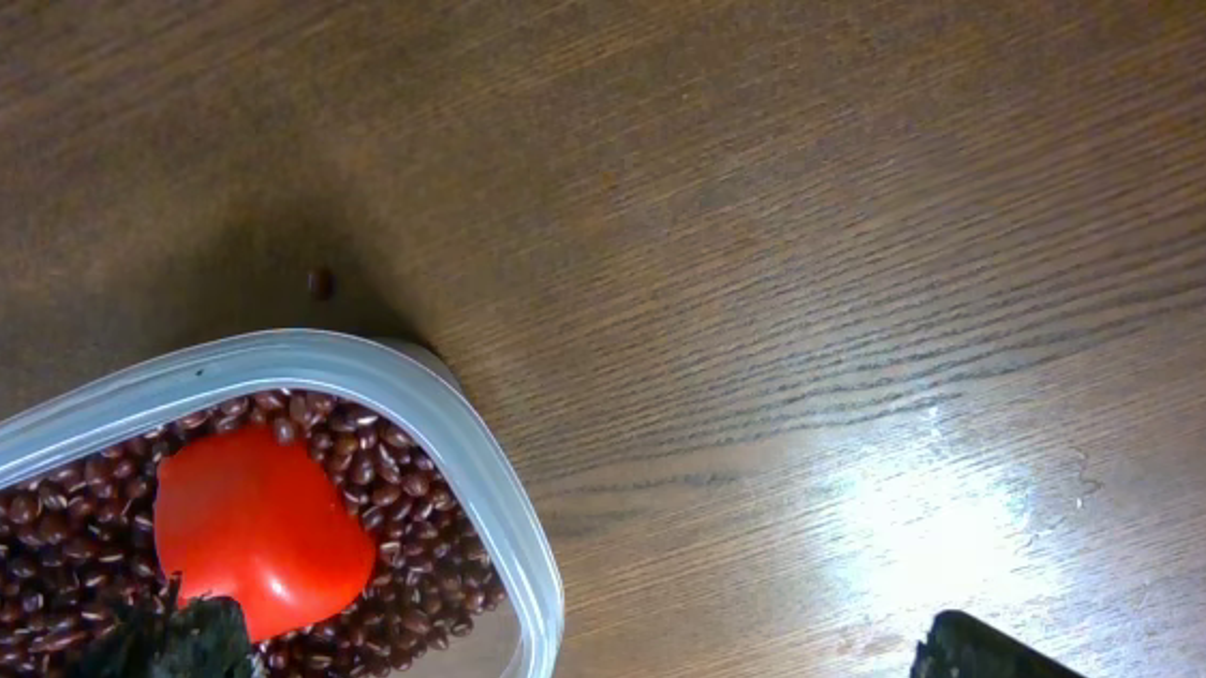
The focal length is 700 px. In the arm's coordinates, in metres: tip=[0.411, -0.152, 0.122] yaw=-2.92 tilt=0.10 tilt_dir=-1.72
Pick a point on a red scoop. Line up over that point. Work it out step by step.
Red scoop: at (258, 526)
Where the gripper would land: (579, 361)
Offset right in the image ≈ -0.079 m
Offset up in the image ≈ -0.023 m
Image right, in the arm's axes = (cos(yaw), sin(yaw)) = (cos(-2.92), sin(-2.92)) = (-0.976, -0.220)
Image up, in the arm's axes = (-sin(yaw), cos(yaw)) = (0.220, -0.976)
Move = offset right · image right + offset up · image up = -0.079 · (-0.976, -0.220) + (-0.023) · (0.220, -0.976) = (0.072, 0.040) m
Goal = tip + move = (0.411, -0.152) + (0.072, 0.040) = (0.483, -0.112) m
Distance to move = √(0.072² + 0.040²) = 0.082 m
Lined up already (within 0.02 m)? 0.082 ≥ 0.02, so no
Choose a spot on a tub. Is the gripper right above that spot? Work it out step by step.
Tub: at (503, 505)
Where the gripper would land: (579, 361)
Offset right in the image ≈ -0.018 m
Offset up in the image ≈ -0.010 m
Image right, in the arm's axes = (cos(yaw), sin(yaw)) = (cos(-2.92), sin(-2.92)) = (-0.976, -0.220)
Image up, in the arm's axes = (-sin(yaw), cos(yaw)) = (0.220, -0.976)
Move = offset right · image right + offset up · image up = -0.018 · (-0.976, -0.220) + (-0.010) · (0.220, -0.976) = (0.015, 0.014) m
Goal = tip + move = (0.411, -0.152) + (0.015, 0.014) = (0.426, -0.138) m
Distance to move = √(0.015² + 0.014²) = 0.021 m
Lined up (within 0.02 m)? 0.021 ≥ 0.02, so no
